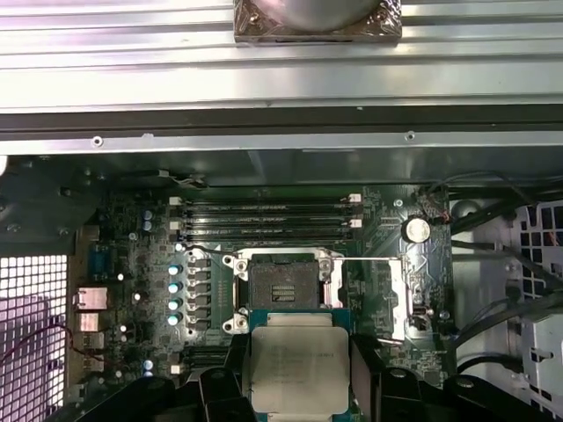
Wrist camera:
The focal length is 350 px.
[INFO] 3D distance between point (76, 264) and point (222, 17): 26cm
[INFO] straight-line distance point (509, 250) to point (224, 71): 31cm
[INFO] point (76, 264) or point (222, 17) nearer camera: Point (76, 264)
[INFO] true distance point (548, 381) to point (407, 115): 19cm
